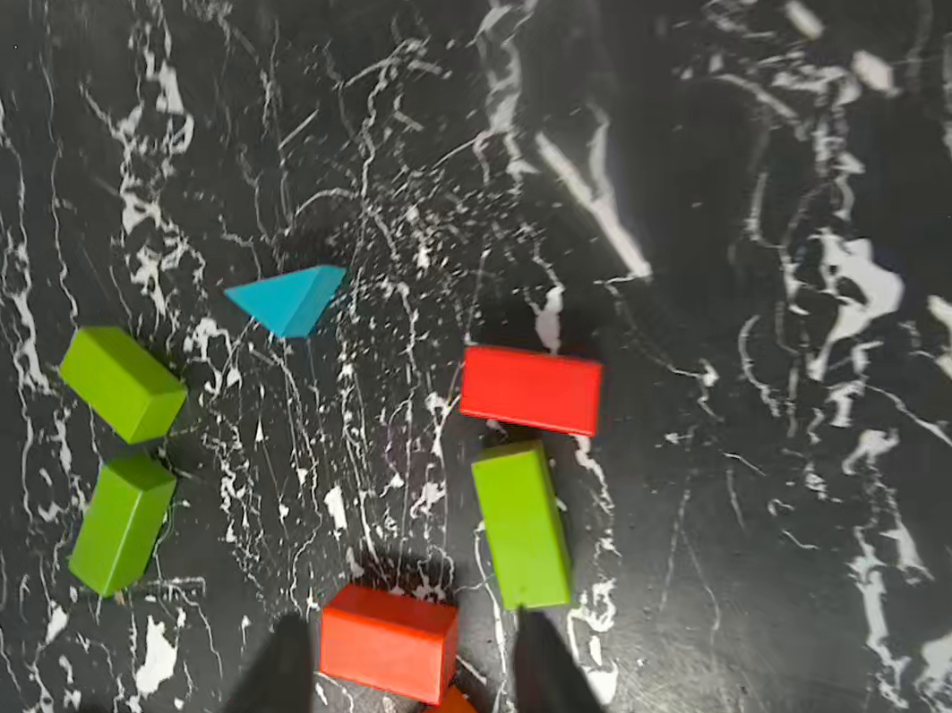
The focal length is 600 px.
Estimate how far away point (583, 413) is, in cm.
25.2
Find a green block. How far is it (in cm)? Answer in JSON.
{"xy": [510, 474], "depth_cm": 25.8}
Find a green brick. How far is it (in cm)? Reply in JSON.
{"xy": [134, 485], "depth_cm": 31.9}
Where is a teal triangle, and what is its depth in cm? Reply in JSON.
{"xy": [284, 302], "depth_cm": 29.3}
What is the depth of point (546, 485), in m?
0.260
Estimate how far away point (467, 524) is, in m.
0.295
